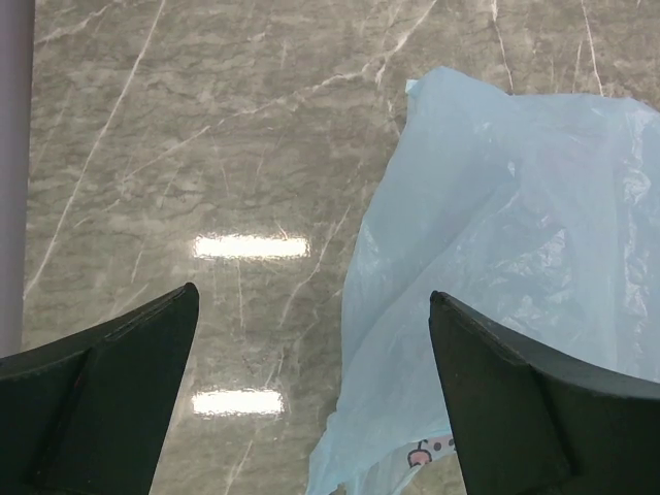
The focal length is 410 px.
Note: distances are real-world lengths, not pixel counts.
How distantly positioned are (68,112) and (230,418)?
1.032 ft

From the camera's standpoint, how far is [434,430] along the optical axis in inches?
11.18

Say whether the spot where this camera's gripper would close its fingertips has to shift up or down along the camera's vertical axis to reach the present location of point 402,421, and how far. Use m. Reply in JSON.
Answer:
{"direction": "down", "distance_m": 0.106}

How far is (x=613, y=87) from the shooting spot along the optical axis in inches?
16.52

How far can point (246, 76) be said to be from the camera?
0.38 metres

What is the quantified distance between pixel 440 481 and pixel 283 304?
225mm

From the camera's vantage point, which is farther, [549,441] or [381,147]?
[381,147]

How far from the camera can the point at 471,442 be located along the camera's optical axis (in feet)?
0.35

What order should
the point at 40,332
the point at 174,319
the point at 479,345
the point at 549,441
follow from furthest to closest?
the point at 40,332 → the point at 174,319 → the point at 479,345 → the point at 549,441

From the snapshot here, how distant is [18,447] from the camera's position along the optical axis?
2.58 inches

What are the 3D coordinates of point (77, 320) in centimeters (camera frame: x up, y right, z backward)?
(-6.2, -22.3, -35.5)

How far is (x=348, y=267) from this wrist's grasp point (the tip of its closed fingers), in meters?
0.23

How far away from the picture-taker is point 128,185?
0.37 m

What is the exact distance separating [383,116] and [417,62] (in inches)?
2.63

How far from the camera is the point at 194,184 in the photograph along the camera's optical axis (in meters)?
0.37

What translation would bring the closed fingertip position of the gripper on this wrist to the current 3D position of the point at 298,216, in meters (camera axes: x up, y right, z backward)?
(0.050, -0.022, -0.230)

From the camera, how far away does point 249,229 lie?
1.229ft

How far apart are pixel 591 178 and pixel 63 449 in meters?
0.32

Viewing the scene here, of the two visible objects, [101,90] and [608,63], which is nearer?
[101,90]

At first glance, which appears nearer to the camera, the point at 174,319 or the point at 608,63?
the point at 174,319

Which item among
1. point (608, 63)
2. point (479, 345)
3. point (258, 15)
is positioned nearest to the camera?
point (479, 345)

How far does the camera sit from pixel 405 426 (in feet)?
0.95

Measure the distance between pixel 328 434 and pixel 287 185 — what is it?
222 mm

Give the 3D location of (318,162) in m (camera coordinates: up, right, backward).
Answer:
(0.083, -0.010, -0.385)

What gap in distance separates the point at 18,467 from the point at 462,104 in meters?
0.28

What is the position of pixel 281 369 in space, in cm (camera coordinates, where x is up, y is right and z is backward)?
(-11.0, -4.4, -37.1)

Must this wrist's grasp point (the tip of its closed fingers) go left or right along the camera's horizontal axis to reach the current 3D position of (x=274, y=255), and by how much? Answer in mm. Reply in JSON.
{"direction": "left", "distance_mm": 44}
